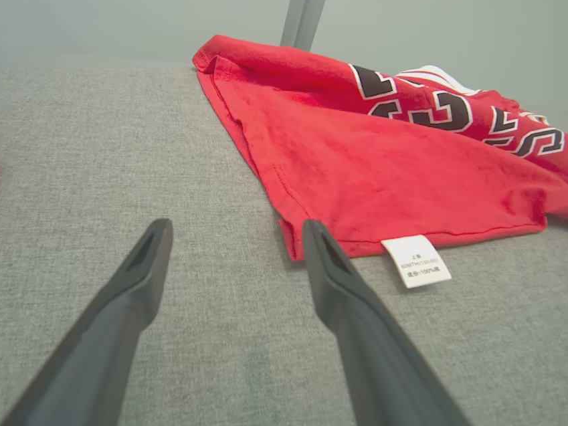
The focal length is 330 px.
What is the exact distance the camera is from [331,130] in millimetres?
258

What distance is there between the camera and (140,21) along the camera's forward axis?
1.791 feet

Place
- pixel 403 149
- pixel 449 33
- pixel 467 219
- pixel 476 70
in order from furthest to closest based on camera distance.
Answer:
pixel 476 70, pixel 449 33, pixel 403 149, pixel 467 219

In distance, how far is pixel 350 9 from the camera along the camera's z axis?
2.221ft

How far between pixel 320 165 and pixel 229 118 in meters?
0.093

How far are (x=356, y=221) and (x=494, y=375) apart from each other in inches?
3.90

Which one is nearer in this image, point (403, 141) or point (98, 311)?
point (98, 311)

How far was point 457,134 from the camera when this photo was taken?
11.35 inches

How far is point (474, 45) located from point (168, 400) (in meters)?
0.984

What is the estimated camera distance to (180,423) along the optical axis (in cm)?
11.7

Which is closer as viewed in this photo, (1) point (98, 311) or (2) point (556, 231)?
(1) point (98, 311)

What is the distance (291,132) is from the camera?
0.247m

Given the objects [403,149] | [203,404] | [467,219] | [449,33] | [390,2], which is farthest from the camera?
[449,33]

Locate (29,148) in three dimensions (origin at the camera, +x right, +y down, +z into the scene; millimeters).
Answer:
(-164, -43, 185)

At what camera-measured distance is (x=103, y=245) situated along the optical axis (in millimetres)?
153

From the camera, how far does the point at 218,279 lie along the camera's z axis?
0.159 meters

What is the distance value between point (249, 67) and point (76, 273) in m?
0.262

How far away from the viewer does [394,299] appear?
0.182 m

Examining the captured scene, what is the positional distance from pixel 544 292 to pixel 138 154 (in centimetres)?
26.8

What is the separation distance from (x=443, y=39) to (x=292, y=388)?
0.882 m

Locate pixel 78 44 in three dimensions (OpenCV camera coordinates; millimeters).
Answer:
(-373, -312, 534)

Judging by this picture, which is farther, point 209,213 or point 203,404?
point 209,213

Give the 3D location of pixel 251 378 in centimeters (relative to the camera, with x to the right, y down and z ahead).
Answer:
(-1.3, 6.9, 13.5)
